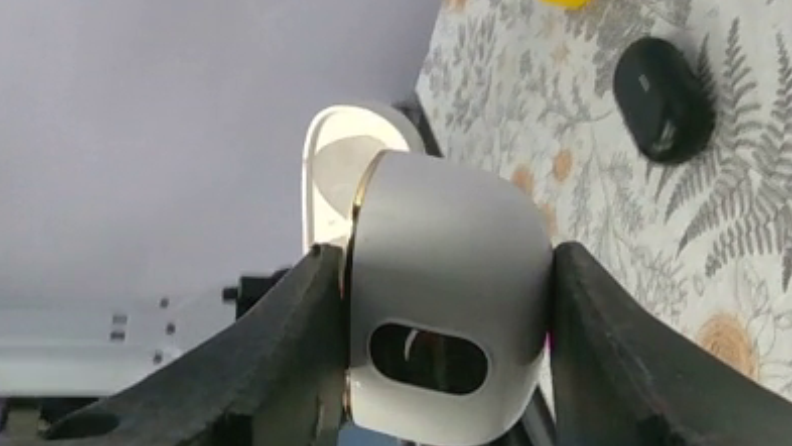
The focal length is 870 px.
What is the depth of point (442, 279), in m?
0.127
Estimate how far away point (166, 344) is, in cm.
50.9
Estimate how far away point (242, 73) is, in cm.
79.0
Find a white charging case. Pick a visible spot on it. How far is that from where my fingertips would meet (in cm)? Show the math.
Where the fingertips would meet: pixel (448, 256), depth ~ 14.9 cm
White charging case: pixel (448, 251), depth ~ 12.7 cm
Forward = object depth - fingertip depth = 12.7 - 14.9 = -2.2 cm
Right of the fingertips ~ 0.0 cm
Down from the fingertips ~ -0.3 cm
Total distance = sqrt(forward**2 + right**2 + down**2) = sqrt((-2.2)**2 + 0.0**2 + (-0.3)**2) = 2.2 cm
